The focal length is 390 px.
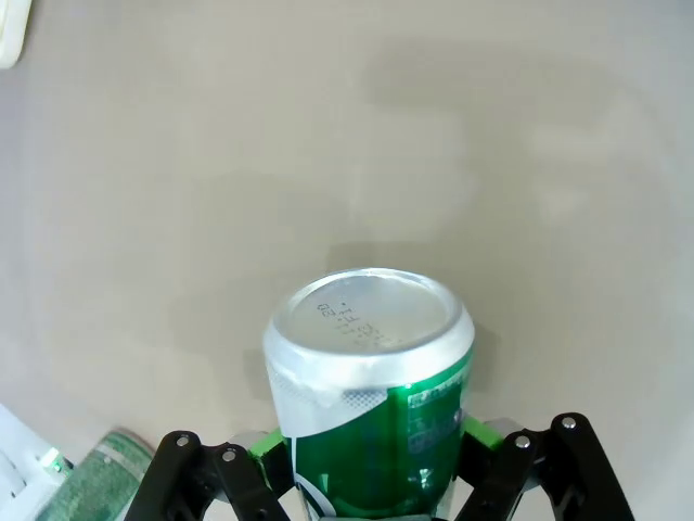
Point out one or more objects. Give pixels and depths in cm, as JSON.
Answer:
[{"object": "can", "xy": [369, 396], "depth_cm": 8.3}]

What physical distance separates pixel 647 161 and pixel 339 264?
0.12 metres

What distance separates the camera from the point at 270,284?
0.500 ft

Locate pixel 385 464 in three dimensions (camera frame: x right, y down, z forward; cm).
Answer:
(0.9, 4.8, 8.8)

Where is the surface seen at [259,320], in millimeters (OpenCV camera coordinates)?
(-37, 22, 160)

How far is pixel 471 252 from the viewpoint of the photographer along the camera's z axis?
0.430 ft

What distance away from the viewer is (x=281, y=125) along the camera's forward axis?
0.13m

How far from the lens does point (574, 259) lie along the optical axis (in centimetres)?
12.3

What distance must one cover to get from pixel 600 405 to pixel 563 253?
0.254ft

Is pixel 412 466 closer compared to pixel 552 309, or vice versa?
pixel 412 466

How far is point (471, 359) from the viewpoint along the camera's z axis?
14.6cm

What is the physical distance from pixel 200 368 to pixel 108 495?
11.0 centimetres

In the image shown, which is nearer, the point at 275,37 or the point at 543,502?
the point at 275,37

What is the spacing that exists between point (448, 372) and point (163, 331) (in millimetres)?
145

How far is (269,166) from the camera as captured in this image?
0.443ft

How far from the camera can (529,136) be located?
0.11 metres

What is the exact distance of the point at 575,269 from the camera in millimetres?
124

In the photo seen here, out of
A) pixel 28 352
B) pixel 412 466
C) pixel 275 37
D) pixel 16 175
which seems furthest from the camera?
pixel 28 352
